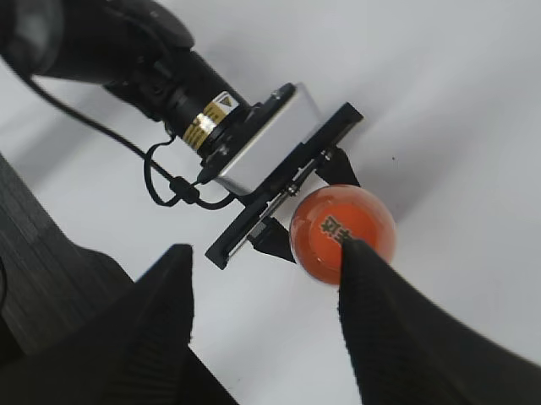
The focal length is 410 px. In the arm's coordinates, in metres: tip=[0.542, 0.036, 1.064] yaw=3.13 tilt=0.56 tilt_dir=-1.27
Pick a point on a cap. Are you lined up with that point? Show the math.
Cap: pixel (340, 229)
Where the gripper would land: (298, 255)
Gap right in the picture ≈ 0.021 m
Gap up in the picture ≈ 0.013 m
Picture right, in the arm's axes = (cos(yaw), sin(yaw)) = (cos(3.13), sin(3.13)) = (-1.000, 0.012)
Picture up, in the arm's axes = (-sin(yaw), cos(yaw)) = (-0.012, -1.000)
Move = gap right × picture right + gap up × picture up = 0.021 × (-1.000, 0.012) + 0.013 × (-0.012, -1.000) = (-0.021, -0.013) m
Target = tip + move = (0.542, 0.036) + (-0.021, -0.013) = (0.521, 0.023) m
Length of the move = √((-0.021)² + (-0.013)²) = 0.025 m
Lined up (within 0.02 m)? 0.025 ≥ 0.02, so no
